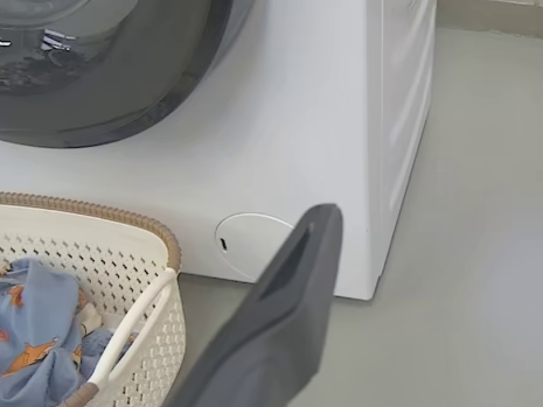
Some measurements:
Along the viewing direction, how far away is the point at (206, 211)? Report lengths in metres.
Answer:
0.579 m
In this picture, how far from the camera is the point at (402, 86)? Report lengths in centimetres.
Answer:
57.2 cm
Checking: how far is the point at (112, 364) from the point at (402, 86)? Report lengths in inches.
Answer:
13.5 in
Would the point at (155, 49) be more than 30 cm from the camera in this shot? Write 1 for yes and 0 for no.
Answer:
1
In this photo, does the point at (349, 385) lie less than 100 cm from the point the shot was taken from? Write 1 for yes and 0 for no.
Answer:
1
